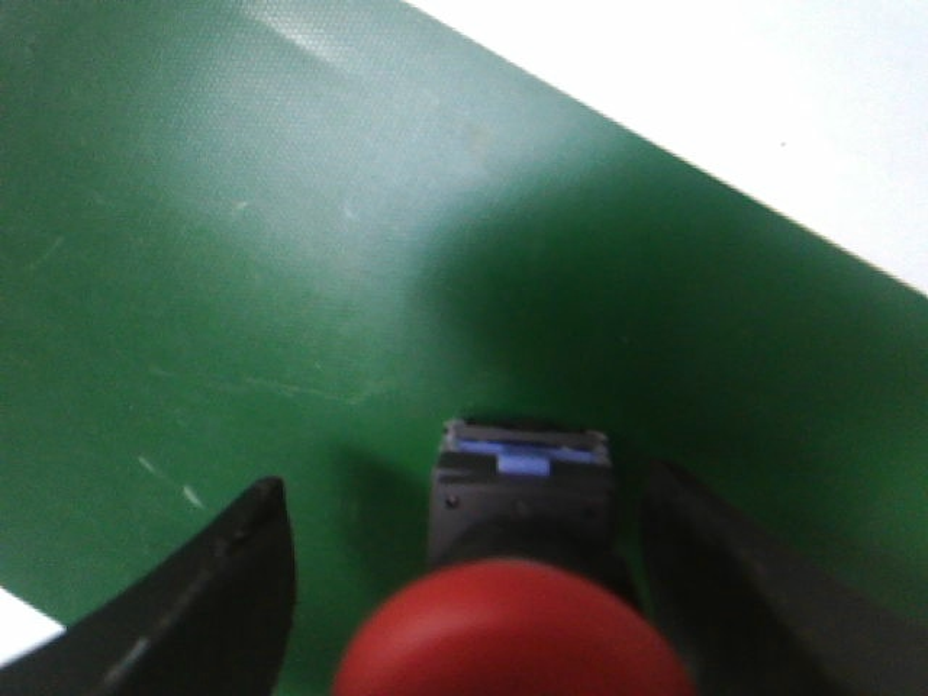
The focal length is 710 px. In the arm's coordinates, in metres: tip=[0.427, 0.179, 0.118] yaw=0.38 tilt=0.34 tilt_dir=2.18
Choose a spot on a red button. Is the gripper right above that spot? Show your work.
Red button: at (522, 638)
Where the gripper would land: (477, 527)
Offset right in the picture ≈ 0.008 m
Offset up in the picture ≈ 0.001 m
Picture right, in the arm's axes = (cos(yaw), sin(yaw)) = (cos(0.38), sin(0.38)) = (0.929, 0.371)
Picture up, in the arm's axes = (-sin(yaw), cos(yaw)) = (-0.371, 0.929)
Move = offset right × picture right + offset up × picture up = 0.008 × (0.929, 0.371) + 0.001 × (-0.371, 0.929) = (0.007, 0.004) m
Goal = tip + move = (0.427, 0.179) + (0.007, 0.004) = (0.434, 0.183) m
Distance to move = √(0.007² + 0.004²) = 0.008 m
Lined up (within 0.02 m)? 0.008 < 0.02, so yes
